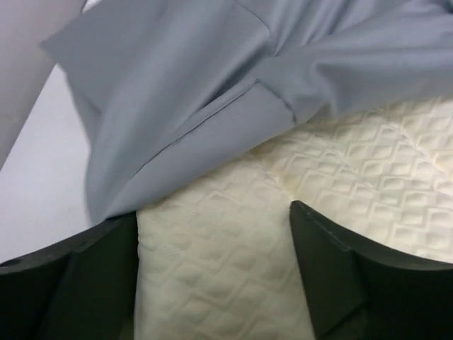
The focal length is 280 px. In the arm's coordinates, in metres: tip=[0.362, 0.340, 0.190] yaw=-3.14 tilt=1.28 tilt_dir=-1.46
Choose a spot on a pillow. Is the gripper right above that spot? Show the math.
Pillow: pixel (226, 276)
Going straight down, the gripper lands at: (218, 207)
Offset right in the picture ~ 0.013 m
Offset up in the picture ~ -0.036 m
Picture right, in the arm's axes = (cos(yaw), sin(yaw)) = (cos(-3.14), sin(-3.14)) = (-1.000, -0.002)
Picture up, in the arm's axes = (-sin(yaw), cos(yaw)) = (0.002, -1.000)
Move = offset right * picture right + offset up * picture up = 0.013 * (-1.000, -0.002) + (-0.036) * (0.002, -1.000) = (-0.013, 0.036) m
Goal = tip + move = (0.362, 0.340) + (-0.013, 0.036) = (0.349, 0.376) m
Distance to move = sqrt((-0.013)**2 + 0.036**2) = 0.038 m
Lined up (within 0.02 m)? 0.038 >= 0.02, so no
